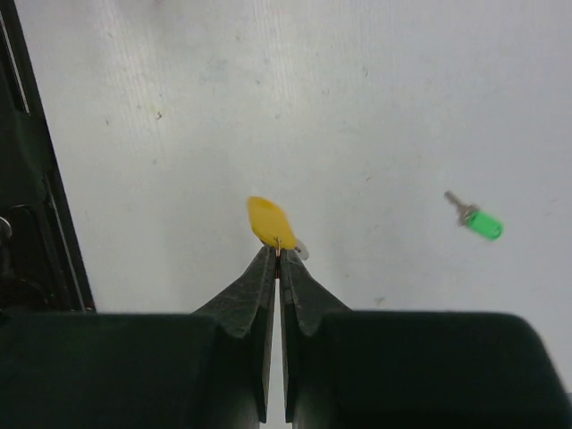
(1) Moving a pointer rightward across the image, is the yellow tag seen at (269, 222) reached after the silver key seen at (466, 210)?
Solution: no
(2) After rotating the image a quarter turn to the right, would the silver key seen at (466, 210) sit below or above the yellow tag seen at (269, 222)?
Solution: below
